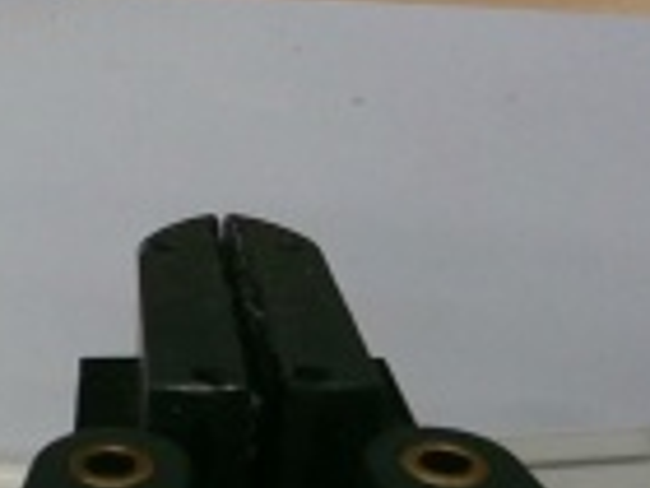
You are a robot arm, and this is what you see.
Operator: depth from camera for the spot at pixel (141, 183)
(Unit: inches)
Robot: Approximately 9.5 inches.
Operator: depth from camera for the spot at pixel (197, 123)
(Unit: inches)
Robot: Approximately 10.1 inches.
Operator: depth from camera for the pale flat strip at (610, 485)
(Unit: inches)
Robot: Approximately 6.1 inches.
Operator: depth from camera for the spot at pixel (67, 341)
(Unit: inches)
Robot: Approximately 8.2 inches.
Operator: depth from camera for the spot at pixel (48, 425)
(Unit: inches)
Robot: Approximately 7.6 inches.
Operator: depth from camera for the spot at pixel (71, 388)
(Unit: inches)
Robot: Approximately 7.9 inches.
